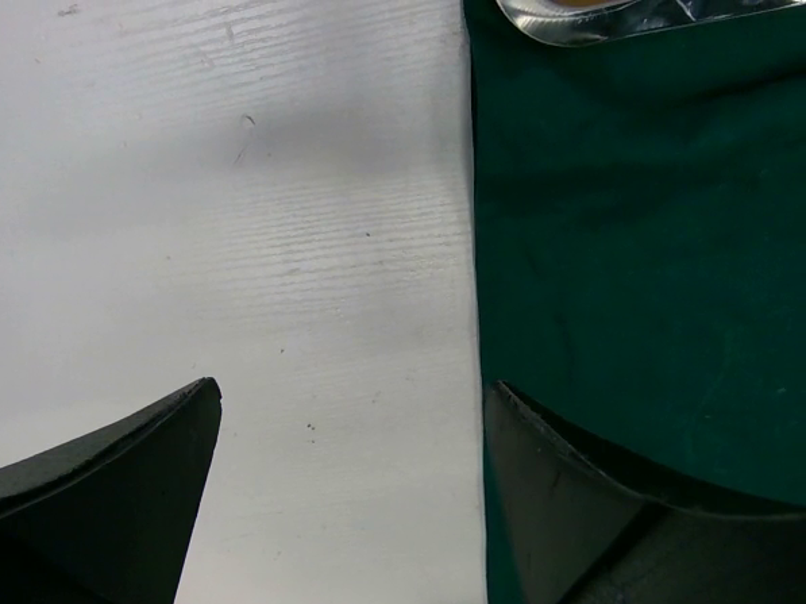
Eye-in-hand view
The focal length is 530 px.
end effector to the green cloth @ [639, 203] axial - 111 millimeters
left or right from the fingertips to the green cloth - Right
